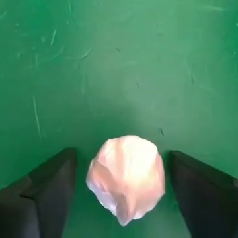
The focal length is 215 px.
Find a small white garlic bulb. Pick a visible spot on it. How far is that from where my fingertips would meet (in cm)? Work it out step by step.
Where the fingertips would meet: pixel (124, 156), depth ≈ 10.9 cm
Small white garlic bulb: pixel (127, 178), depth ≈ 8.2 cm
Ahead = object depth − fingertip depth = 8.2 − 10.9 = -2.7 cm
Right of the fingertips ≈ -0.2 cm
Down from the fingertips ≈ 0.4 cm
Total distance = √(ahead² + right² + down²) = √((-2.7)² + (-0.2)² + 0.4²) = 2.7 cm
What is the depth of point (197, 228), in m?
0.081
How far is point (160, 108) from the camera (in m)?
0.107
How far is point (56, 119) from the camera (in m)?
0.108
